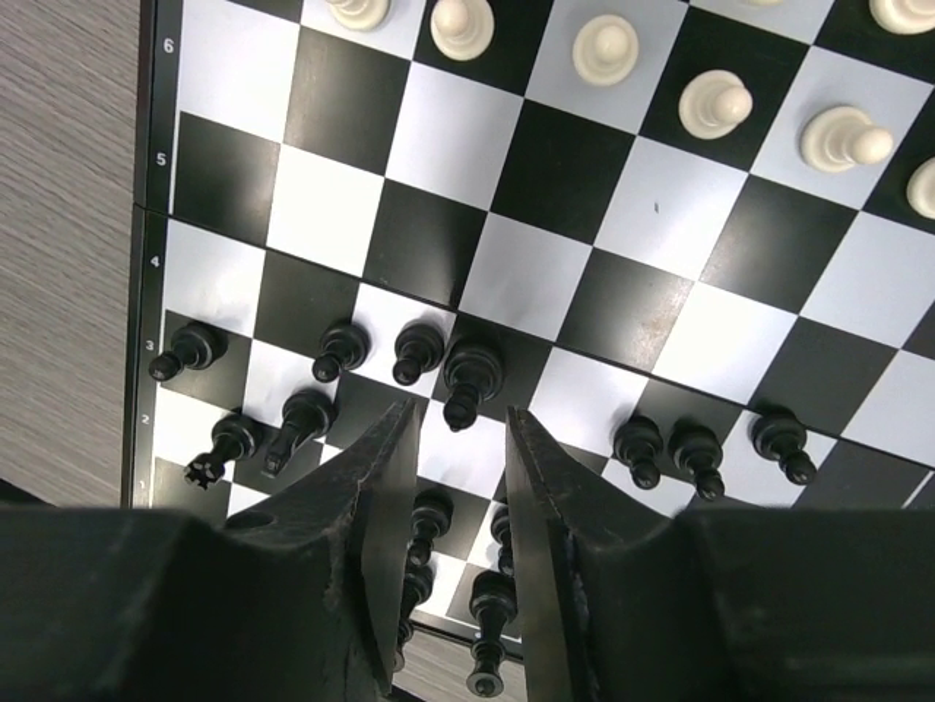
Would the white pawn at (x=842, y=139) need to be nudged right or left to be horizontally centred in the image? left
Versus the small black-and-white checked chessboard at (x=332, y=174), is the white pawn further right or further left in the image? right
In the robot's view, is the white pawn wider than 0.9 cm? yes
